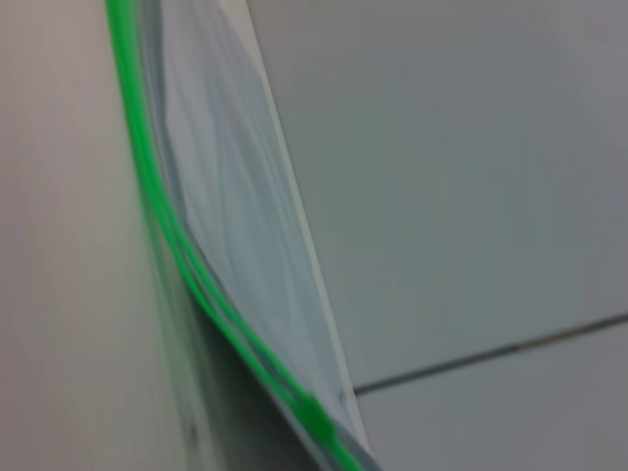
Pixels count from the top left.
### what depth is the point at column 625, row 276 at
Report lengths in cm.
38.7 centimeters.

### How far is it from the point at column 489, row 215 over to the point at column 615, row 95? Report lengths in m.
0.107 meters.

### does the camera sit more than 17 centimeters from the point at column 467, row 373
Yep.

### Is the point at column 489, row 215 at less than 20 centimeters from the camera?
Nope.

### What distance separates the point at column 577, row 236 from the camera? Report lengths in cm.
39.7 centimeters.

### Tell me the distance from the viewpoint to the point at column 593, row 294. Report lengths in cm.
38.9 centimeters.

